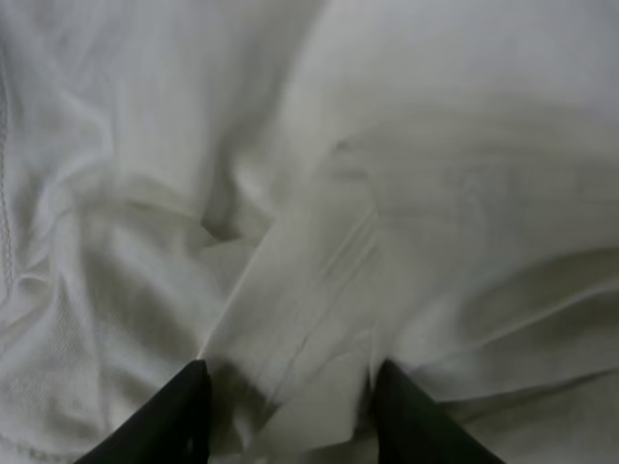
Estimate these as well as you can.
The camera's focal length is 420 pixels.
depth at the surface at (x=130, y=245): 104 millimeters.
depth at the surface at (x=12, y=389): 110 millimeters.
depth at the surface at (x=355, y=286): 98 millimeters.
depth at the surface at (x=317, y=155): 101 millimeters.
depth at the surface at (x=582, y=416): 99 millimeters.
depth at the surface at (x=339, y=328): 98 millimeters.
